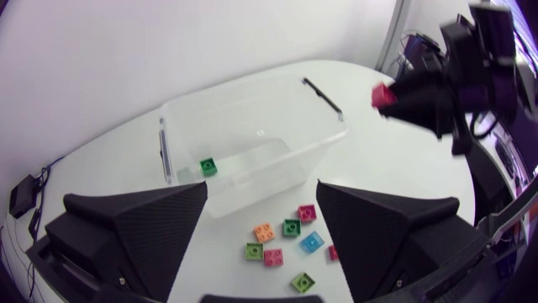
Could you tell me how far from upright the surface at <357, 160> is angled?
90°.
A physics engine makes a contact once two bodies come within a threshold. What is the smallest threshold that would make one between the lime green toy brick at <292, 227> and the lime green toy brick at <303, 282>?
7.3 centimetres.
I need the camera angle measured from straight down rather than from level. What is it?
36°.
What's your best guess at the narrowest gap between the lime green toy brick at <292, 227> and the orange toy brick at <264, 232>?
1.6 centimetres.
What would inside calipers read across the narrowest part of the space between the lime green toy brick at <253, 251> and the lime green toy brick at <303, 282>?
6.8 centimetres.
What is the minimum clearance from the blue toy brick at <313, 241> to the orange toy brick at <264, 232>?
4.8 centimetres.
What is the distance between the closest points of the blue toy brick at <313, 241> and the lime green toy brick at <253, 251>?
6.7 centimetres.
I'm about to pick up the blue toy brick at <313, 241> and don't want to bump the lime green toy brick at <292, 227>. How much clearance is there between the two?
1.2 centimetres.
